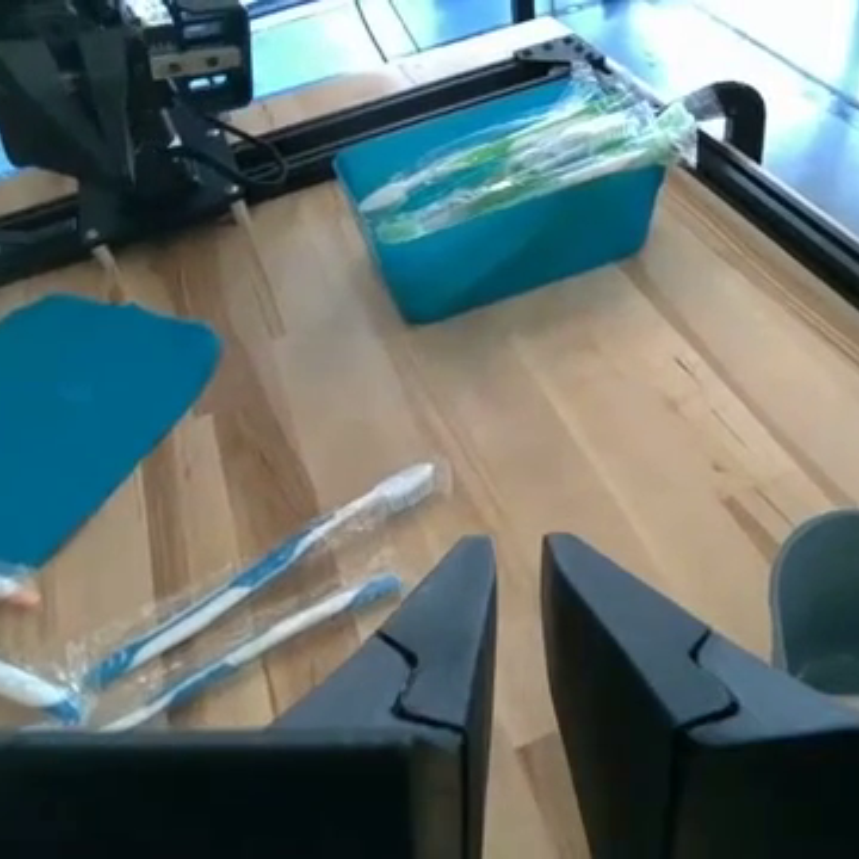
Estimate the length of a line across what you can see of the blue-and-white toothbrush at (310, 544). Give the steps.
True size ≈ 18.6 cm
Endpoints: (84, 679), (437, 469)
Size in pixels = √((437 − 84)² + (679 − 469)²) = 411 px
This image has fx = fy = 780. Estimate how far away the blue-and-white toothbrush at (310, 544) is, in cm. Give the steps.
Depth = focal length × true size ÷ size in pixels = 780 × 18.6 ÷ 411 = 35.3 cm
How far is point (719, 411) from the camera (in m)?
0.40
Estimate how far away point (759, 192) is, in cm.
49.8
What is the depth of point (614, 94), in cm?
47.4
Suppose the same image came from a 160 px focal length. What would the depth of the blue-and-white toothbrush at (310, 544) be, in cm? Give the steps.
Depth = focal length × true size ÷ size in pixels = 160 × 18.6 ÷ 411 = 7.2 cm
